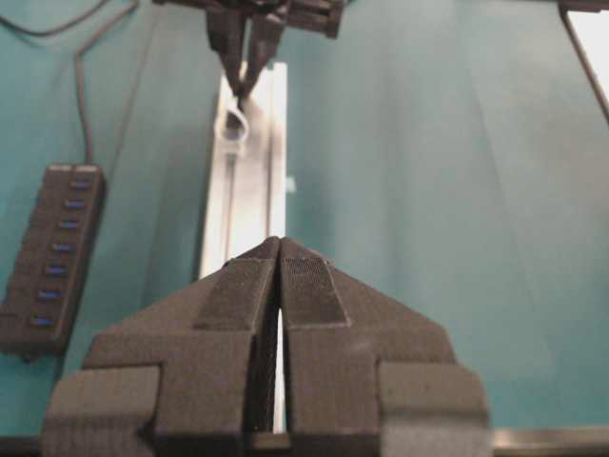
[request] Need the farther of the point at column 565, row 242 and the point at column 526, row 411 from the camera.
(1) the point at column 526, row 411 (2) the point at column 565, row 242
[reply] (2)
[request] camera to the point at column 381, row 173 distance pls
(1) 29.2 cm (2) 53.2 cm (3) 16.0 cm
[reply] (2)
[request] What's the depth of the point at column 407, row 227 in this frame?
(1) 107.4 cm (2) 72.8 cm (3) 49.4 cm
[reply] (3)
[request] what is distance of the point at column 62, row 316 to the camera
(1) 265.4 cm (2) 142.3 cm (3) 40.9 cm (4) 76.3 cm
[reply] (3)
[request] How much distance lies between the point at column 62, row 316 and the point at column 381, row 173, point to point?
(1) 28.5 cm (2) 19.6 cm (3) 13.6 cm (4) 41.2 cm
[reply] (1)
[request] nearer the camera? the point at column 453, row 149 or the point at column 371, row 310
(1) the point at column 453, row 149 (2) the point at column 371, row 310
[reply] (2)
